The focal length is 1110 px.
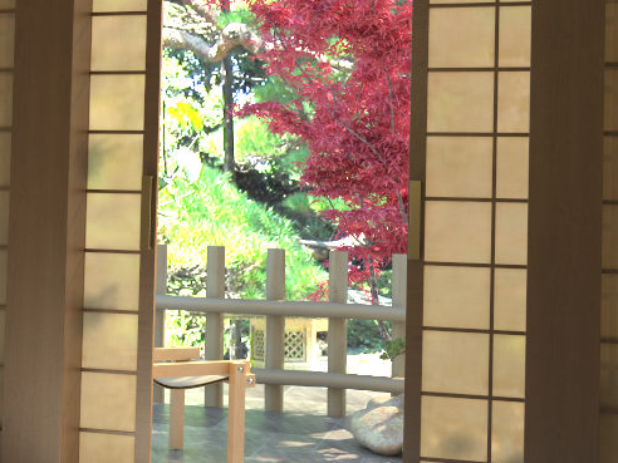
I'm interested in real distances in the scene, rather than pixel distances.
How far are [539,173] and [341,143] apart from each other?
3.51 metres

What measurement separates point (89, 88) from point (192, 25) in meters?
6.04

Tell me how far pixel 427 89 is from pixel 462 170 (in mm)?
340

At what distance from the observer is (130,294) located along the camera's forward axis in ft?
15.1

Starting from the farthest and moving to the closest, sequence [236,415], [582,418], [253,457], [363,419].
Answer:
[363,419] → [253,457] → [236,415] → [582,418]

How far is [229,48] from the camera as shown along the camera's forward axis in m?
10.5

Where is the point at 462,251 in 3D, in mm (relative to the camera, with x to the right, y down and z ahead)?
(584, 75, 4343)

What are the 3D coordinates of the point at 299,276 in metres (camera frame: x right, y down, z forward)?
(-0.10, 0.43, 10.62)

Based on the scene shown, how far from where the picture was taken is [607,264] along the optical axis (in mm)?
4140

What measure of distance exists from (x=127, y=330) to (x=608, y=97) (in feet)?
6.88

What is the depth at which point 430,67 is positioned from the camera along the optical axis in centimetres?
436

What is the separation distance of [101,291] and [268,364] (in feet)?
8.73

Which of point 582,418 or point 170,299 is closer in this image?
point 582,418

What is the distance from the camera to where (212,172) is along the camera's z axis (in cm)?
1055

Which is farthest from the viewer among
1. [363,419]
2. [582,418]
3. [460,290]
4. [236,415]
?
[363,419]

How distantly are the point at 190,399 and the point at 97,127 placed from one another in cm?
377

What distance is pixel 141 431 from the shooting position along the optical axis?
458cm

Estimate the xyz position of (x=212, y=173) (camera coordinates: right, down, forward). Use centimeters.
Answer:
(-92, -55, 1056)

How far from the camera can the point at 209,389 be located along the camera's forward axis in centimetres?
722

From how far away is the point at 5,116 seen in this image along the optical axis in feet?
15.0

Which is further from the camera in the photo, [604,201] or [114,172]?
[114,172]

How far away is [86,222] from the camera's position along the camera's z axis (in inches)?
182
